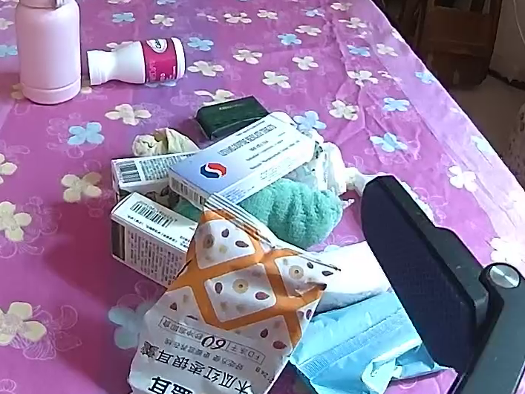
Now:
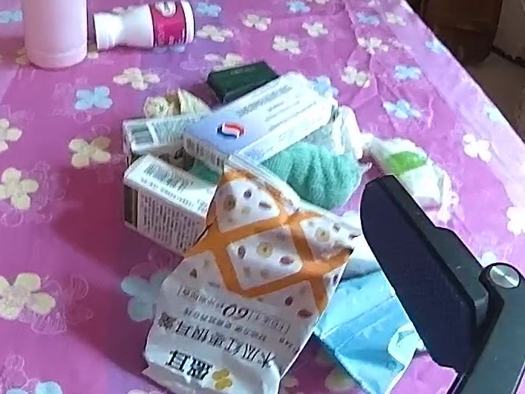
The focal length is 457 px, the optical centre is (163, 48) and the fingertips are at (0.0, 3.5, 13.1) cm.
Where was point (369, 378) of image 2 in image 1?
out of view
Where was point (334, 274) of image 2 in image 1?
[307, 309]
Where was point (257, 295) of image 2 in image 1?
[234, 327]
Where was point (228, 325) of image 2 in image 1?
[206, 355]
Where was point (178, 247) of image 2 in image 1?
[163, 280]
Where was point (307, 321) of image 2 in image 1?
[282, 352]
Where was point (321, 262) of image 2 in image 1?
[294, 297]
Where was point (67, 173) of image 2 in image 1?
[60, 207]
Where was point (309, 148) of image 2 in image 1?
[290, 185]
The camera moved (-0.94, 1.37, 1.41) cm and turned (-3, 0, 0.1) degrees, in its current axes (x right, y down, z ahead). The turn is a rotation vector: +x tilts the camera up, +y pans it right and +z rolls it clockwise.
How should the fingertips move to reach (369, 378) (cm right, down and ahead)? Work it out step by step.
In image 1: out of view, so can't triangulate
Estimated depth ~ 18.2 cm
Right of the camera ~ 11.2 cm
Down from the camera ~ 18.0 cm
Offset = (right, down, depth) - fingertips = (11.2, 18.0, 18.2) - (0.0, 3.5, 13.1) = (11.2, 14.5, 5.1) cm
Between the fingers? no
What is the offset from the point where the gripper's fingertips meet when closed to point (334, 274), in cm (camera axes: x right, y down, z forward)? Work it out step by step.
In image 1: (307, 309)
Lens distortion: large, but it has little effect on this depth
Without the rotation = (307, 309) rotated by (3, 0, -0.1) degrees = (303, 278)
Parallax in x = 303 - 334 = -31 px
Pixels from centre = 303 - 163 = 140 px
Depth = (focal length * move right - pixels from centre * move ahead) / parallax = (457 * (-0.94) - 140 * 1.41) / (-31) = (-429.58 - 197.4) / (-31) = -626.98 / (-31) = 20.2 cm
Right of the camera ~ 8.8 cm
Down from the camera ~ 11.6 cm
Offset = (right, down, depth) - fingertips = (8.8, 11.6, 20.2) - (0.0, 3.5, 13.1) = (8.8, 8.1, 7.1) cm
Between the fingers? no
